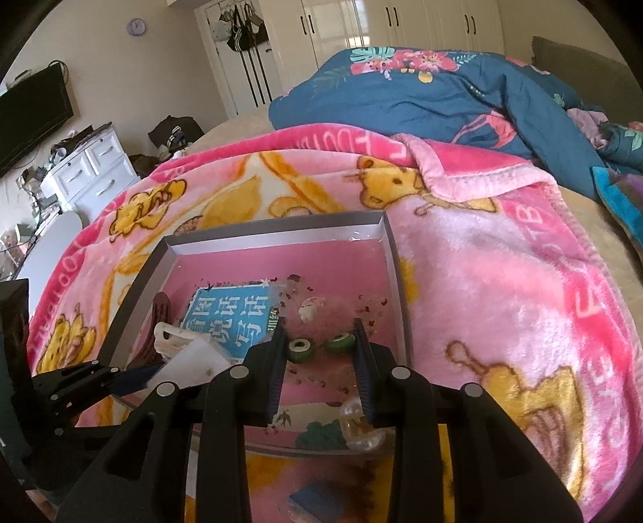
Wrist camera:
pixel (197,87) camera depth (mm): 2071
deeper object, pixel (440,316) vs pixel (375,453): pixel (440,316)
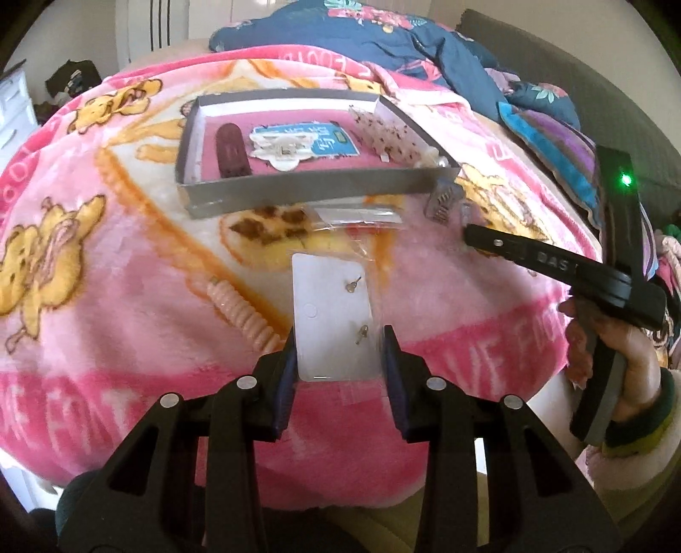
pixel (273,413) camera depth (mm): 68
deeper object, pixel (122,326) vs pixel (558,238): pixel (558,238)
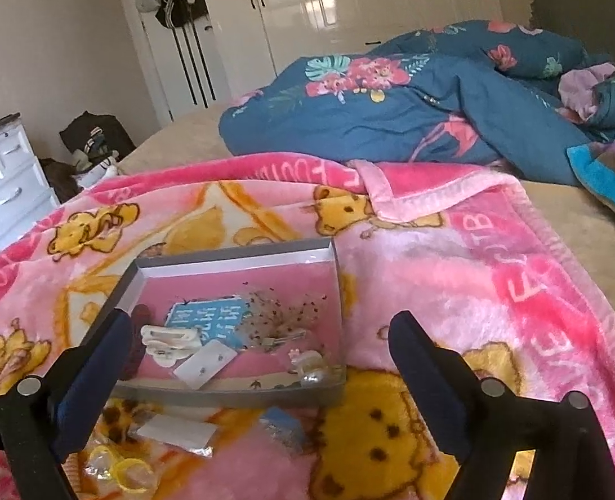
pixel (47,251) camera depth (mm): 588
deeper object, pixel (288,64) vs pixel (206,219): pixel (288,64)
